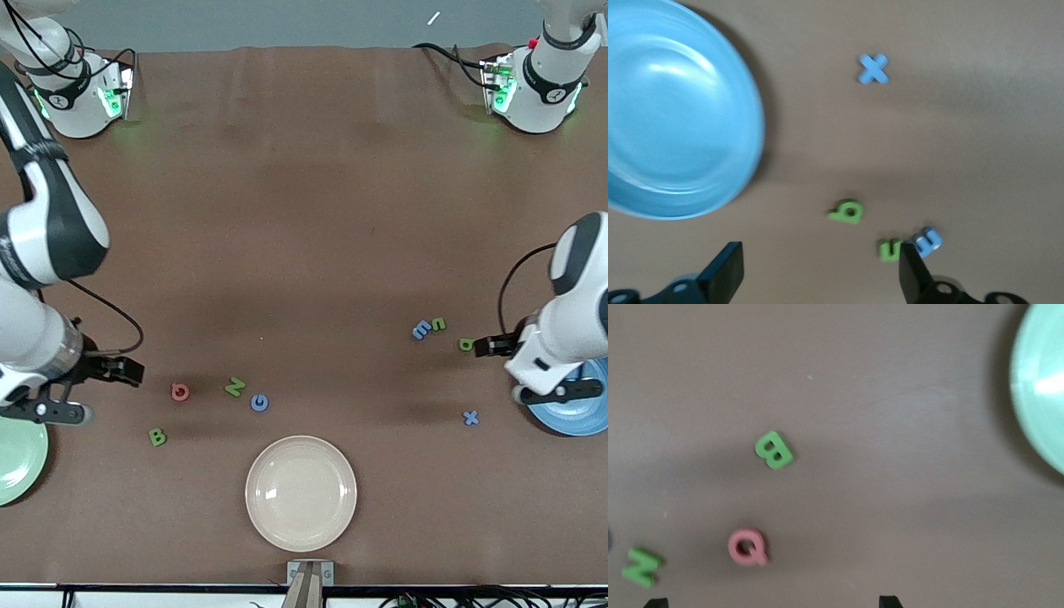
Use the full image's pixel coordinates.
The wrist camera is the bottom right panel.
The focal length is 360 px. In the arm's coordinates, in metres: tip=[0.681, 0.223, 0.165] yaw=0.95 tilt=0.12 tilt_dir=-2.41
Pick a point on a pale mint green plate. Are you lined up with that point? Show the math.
Pale mint green plate: pixel (1058, 380)
Spot straight below the gripper: (805, 521)
Offset right in the image ≈ 0.207 m
Offset up in the image ≈ 0.121 m
Image right, in the arm's axes = (cos(yaw), sin(yaw)) = (cos(0.95), sin(0.95)) = (0.582, 0.813)
Image up, in the arm's axes = (-sin(yaw), cos(yaw)) = (-0.813, 0.582)
Move = offset right × image right + offset up × image up = 0.207 × (0.582, 0.813) + 0.121 × (-0.813, 0.582) = (0.022, 0.239) m
New position = tip + move = (0.681, 0.223) + (0.022, 0.239) = (0.703, 0.462) m
Distance to move = √(0.022² + 0.239²) = 0.240 m
Lined up (within 0.02 m)? 0.240 ≥ 0.02, so no
